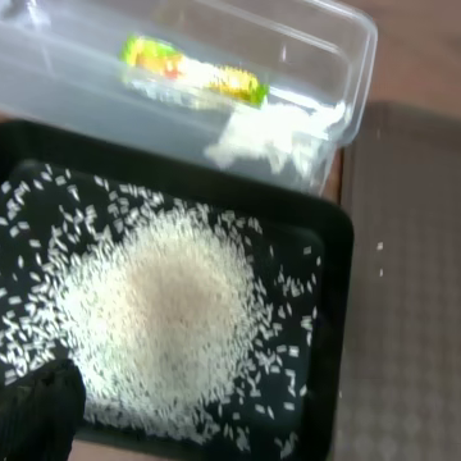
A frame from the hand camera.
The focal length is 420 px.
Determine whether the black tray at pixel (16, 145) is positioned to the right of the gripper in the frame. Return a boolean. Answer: false
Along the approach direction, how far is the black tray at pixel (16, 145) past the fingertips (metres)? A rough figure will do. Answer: 0.23 metres
